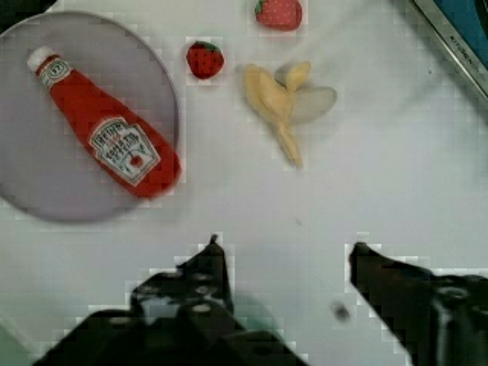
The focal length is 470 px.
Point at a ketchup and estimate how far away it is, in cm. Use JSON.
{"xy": [104, 133], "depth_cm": 48.6}
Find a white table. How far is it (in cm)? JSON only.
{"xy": [327, 189], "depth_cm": 55.8}
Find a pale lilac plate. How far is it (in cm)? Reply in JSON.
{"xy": [22, 166], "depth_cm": 52.3}
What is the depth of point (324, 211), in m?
0.556
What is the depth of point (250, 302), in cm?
54.5
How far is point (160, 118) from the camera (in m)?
0.537
